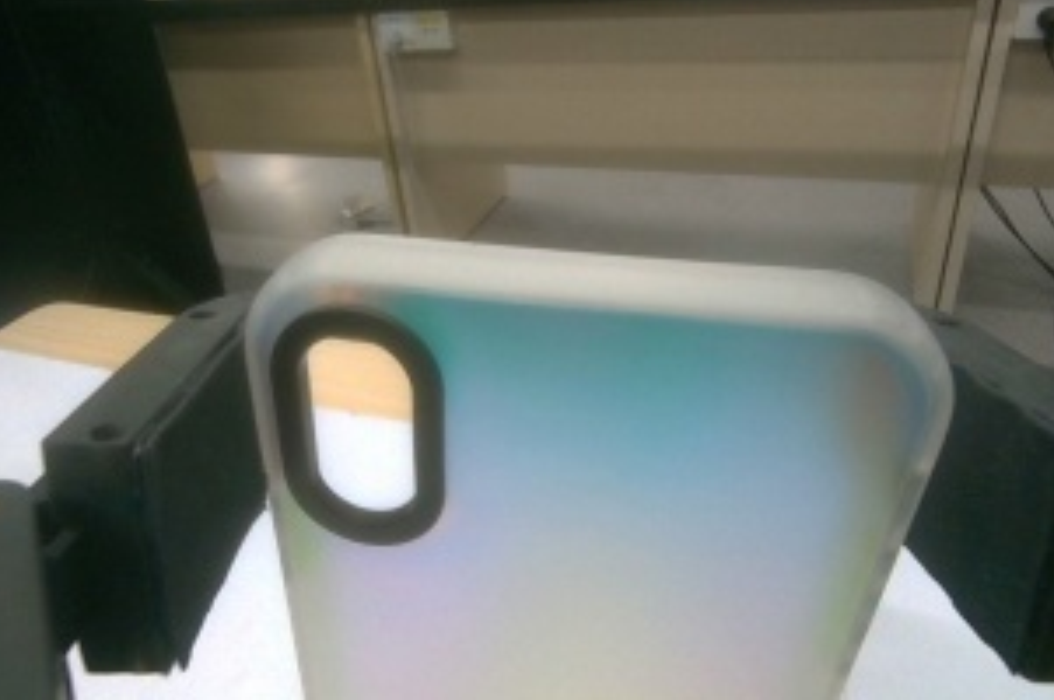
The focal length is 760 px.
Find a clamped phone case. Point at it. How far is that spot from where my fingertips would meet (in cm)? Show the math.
Where the fingertips would meet: pixel (550, 325), depth ≈ 11.2 cm
Clamped phone case: pixel (607, 474), depth ≈ 7.7 cm
Ahead = object depth − fingertip depth = 7.7 − 11.2 = -3.5 cm
Right of the fingertips ≈ 0.3 cm
Down from the fingertips ≈ 1.3 cm
Total distance = √(ahead² + right² + down²) = √((-3.5)² + 0.3² + 1.3²) = 3.7 cm
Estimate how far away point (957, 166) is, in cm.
138.8
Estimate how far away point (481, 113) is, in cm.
169.8
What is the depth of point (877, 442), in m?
0.073
